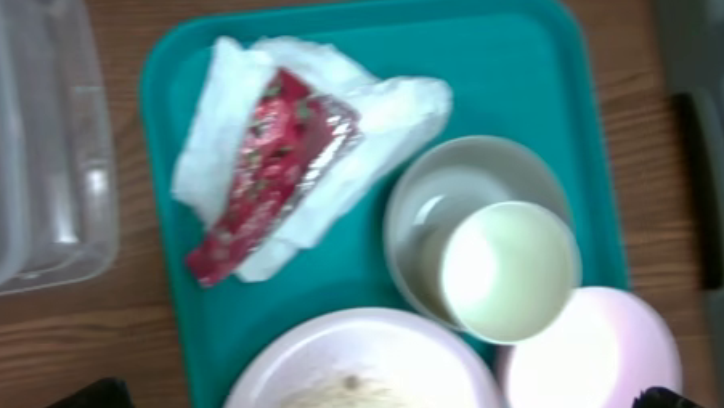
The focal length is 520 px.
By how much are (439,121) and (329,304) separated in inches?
5.60

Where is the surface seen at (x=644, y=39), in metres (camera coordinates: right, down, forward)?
(0.221, -0.128, 0.399)

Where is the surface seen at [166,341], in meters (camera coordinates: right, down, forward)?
(-0.124, 0.087, 0.333)

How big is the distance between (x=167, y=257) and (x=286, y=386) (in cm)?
10.9

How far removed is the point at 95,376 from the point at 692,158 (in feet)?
1.459

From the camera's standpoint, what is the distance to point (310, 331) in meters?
0.323

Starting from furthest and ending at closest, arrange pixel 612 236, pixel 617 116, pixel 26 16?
pixel 617 116 > pixel 612 236 > pixel 26 16

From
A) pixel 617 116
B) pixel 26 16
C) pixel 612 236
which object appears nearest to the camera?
pixel 26 16

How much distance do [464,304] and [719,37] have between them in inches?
10.42

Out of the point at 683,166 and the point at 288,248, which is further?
the point at 683,166

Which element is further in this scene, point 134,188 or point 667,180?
point 667,180

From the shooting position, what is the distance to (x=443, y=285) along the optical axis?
0.266m

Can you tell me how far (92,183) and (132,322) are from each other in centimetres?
8.9

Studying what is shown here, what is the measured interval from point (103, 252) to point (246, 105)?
127 millimetres

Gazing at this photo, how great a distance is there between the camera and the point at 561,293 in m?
0.281

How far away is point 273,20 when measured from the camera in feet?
1.131

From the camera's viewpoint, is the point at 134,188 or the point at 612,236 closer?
the point at 134,188

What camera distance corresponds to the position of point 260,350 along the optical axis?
337 mm

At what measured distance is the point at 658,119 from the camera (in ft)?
1.296

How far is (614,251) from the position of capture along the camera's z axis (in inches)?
14.38

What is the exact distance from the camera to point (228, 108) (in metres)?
0.323

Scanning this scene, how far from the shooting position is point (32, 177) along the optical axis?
0.322 meters

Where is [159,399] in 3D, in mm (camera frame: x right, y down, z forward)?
(-127, 123, 329)
